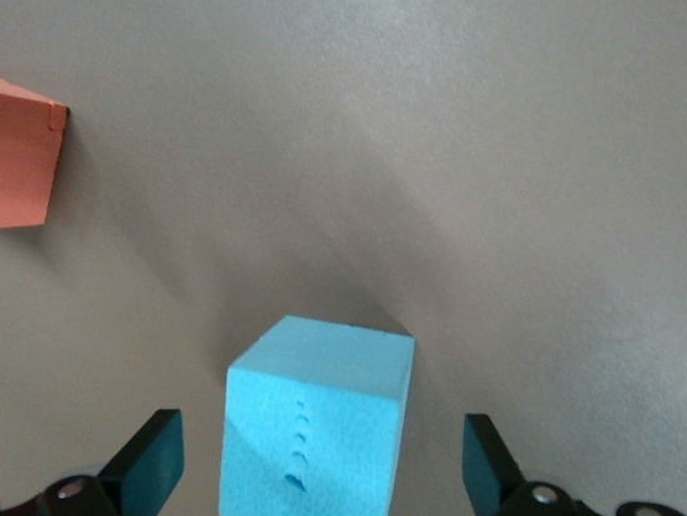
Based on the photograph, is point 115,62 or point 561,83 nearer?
point 561,83

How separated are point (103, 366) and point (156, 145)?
115mm

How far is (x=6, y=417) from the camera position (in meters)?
0.261

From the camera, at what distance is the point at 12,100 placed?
19.6cm

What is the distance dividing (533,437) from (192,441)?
16.3cm

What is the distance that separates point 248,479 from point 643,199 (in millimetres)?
179

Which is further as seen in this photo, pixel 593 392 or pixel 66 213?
pixel 66 213

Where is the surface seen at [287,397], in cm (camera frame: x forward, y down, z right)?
(15.8, 4.6, -1.8)

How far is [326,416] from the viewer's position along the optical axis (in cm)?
15.6

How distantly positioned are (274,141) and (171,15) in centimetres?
7.0

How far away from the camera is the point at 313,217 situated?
8.20 inches

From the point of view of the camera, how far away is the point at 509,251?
0.638ft

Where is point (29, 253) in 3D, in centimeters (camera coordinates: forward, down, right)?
(24.0, -0.2, -15.7)

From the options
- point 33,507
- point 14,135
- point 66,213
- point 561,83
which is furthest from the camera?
point 66,213

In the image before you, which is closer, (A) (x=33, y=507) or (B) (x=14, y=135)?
(A) (x=33, y=507)

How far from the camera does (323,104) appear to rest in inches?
7.84

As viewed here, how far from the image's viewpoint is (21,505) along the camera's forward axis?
0.354 feet

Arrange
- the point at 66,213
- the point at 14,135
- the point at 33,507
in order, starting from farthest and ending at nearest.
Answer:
the point at 66,213 → the point at 14,135 → the point at 33,507

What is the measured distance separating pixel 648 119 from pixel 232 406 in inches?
7.23

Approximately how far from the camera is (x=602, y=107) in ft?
0.586

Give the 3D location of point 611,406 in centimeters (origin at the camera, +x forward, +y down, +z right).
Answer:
(19.7, 6.2, 11.2)

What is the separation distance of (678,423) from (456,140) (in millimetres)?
148

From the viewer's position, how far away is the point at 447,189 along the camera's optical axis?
19.5 cm
